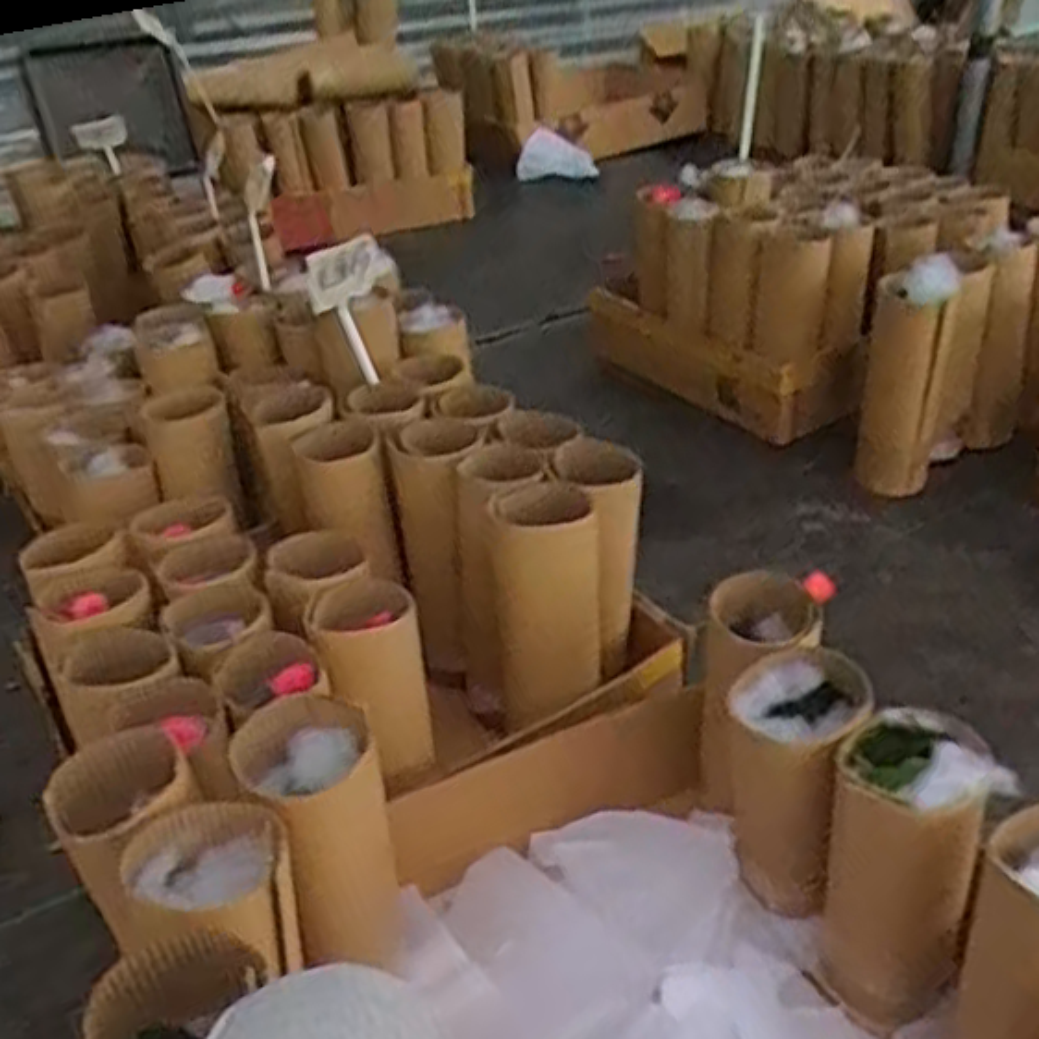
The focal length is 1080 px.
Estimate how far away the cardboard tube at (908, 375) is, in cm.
143.8
